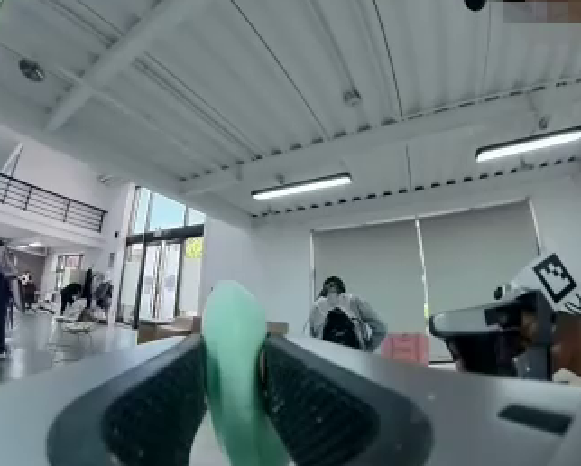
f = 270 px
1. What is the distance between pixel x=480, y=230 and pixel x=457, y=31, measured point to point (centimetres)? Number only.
323.4
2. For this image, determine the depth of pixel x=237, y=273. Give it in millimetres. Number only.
5048
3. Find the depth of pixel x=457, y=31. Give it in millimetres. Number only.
1472
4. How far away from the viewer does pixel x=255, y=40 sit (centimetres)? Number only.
151.9
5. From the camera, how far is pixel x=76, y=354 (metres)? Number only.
2.848
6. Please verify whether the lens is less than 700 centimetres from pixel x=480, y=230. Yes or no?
yes
